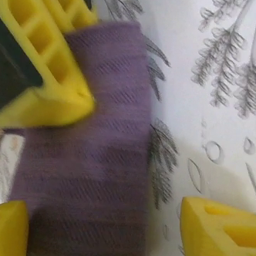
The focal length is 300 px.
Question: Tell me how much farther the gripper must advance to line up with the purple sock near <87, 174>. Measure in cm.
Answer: 1.1 centimetres.

